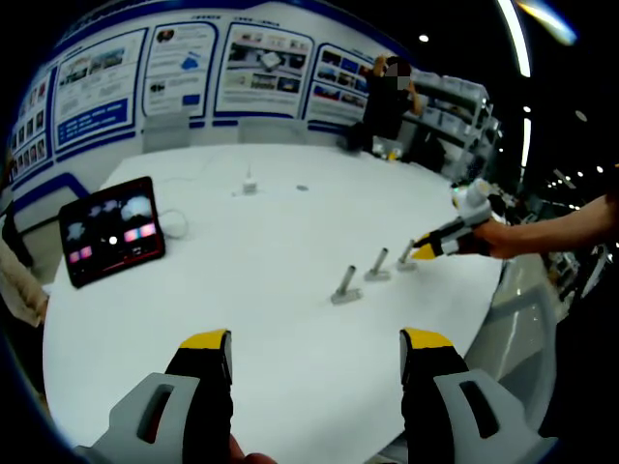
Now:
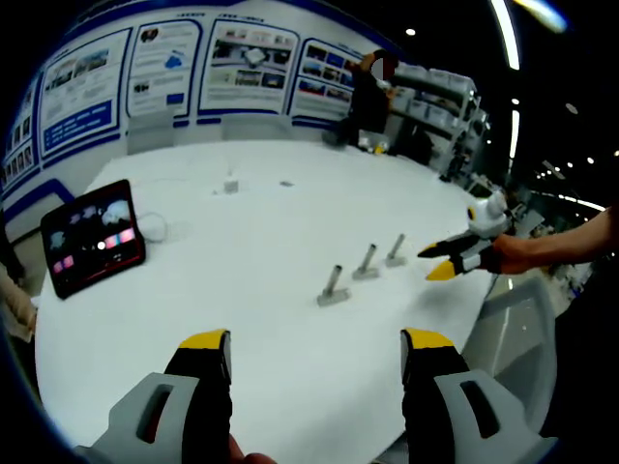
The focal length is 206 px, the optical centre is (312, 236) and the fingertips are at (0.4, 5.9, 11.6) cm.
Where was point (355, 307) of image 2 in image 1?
[365, 307]
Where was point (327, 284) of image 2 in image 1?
[340, 284]
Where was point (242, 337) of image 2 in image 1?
[250, 336]
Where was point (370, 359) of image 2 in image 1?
[378, 357]
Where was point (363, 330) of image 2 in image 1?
[372, 329]
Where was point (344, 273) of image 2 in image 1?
[357, 274]
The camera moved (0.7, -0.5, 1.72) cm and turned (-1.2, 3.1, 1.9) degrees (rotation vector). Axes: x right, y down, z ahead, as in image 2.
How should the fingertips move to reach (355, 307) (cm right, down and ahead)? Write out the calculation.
Match in image 1: (365, 307)
Lens distortion: small
Without the rotation = (365, 307) rotated by (1.2, -3.1, -1.9) degrees = (355, 300)
Shift in y = 300 - 307 = -7 px, too small to triangulate
Depth by eye ≈ 29.5 cm
Right of the camera ≈ 6.5 cm
Down from the camera ≈ 10.8 cm
Offset = (right, down, depth) - fingertips = (6.5, 10.8, 29.5) - (0.4, 5.9, 11.6) = (6.1, 4.9, 17.9) cm
Between the fingers? no
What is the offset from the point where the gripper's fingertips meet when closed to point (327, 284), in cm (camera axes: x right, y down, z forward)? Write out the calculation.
Match in image 1: (340, 284)
Lens distortion: small
Without the rotation = (340, 284) rotated by (1.2, -3.1, -1.9) degrees = (330, 278)
Shift in y = 278 - 284 = -6 px, too small to triangulate
Depth by eye ≈ 29.3 cm
Right of the camera ≈ 2.1 cm
Down from the camera ≈ 7.0 cm
Offset = (right, down, depth) - fingertips = (2.1, 7.0, 29.3) - (0.4, 5.9, 11.6) = (1.7, 1.1, 17.7) cm
Between the fingers? no
